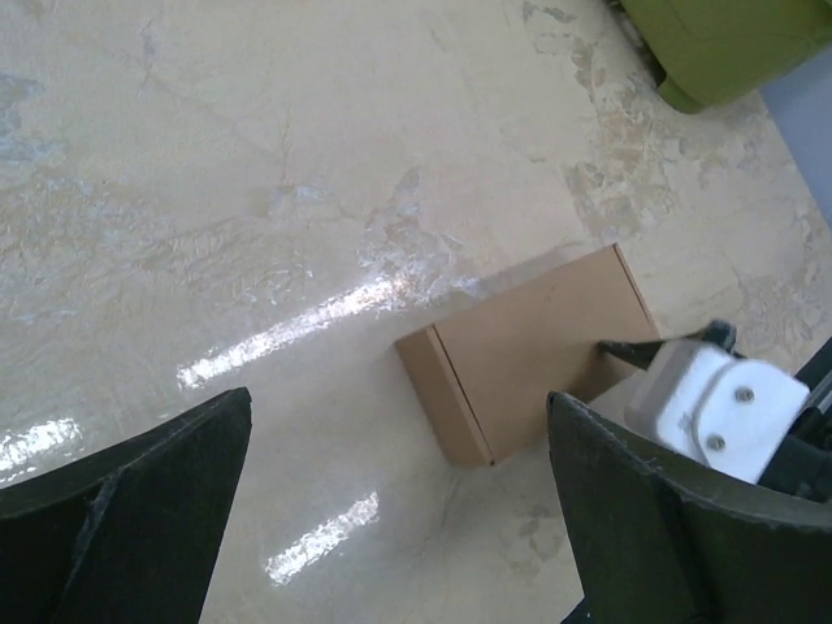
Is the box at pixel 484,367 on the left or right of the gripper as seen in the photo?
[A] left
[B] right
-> [B]
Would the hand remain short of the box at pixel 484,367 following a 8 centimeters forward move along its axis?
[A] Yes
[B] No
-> [A]
